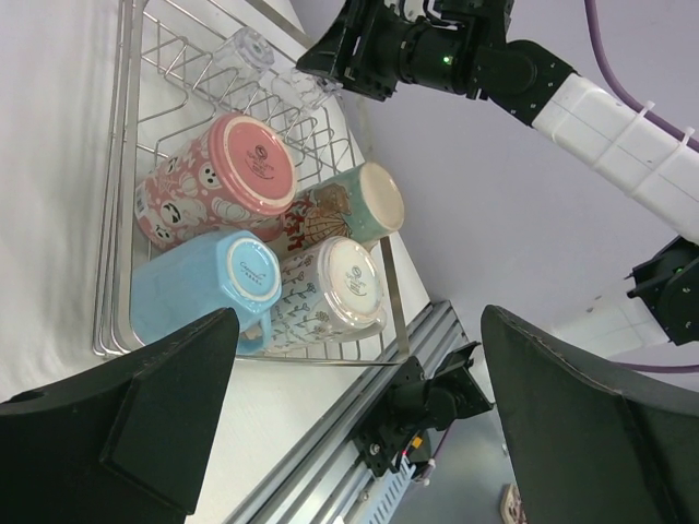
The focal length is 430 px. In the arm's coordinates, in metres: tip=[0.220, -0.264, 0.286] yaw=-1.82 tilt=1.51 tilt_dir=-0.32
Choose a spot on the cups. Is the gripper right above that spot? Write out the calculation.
Cups: pixel (251, 165)
Where the gripper would land: (66, 432)
Gap right in the picture ≈ 0.015 m
Gap up in the picture ≈ 0.179 m
Picture right, in the arm's axes = (cos(yaw), sin(yaw)) = (cos(-1.82), sin(-1.82)) = (-0.247, -0.969)
Picture up, in the arm's axes = (-sin(yaw), cos(yaw)) = (0.969, -0.247)
Move = gap right × picture right + gap up × picture up = 0.015 × (-0.247, -0.969) + 0.179 × (0.969, -0.247) = (0.170, -0.059) m
Goal = tip + move = (0.220, -0.264) + (0.170, -0.059) = (0.390, -0.323) m
Distance to move = √(0.170² + (-0.059)²) = 0.180 m
Lined up (within 0.02 m)? 0.180 ≥ 0.02, so no
